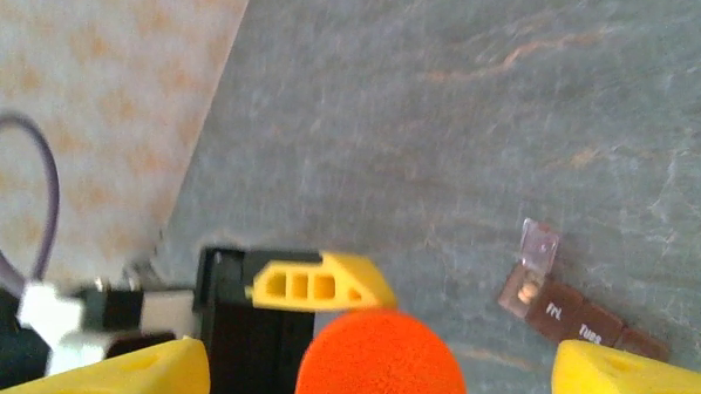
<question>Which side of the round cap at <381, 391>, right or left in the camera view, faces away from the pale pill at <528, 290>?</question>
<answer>Left</answer>
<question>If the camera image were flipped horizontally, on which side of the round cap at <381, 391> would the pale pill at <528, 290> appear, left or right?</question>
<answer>Left</answer>
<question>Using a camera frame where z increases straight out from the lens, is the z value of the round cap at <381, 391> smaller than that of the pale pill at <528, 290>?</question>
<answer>Yes</answer>
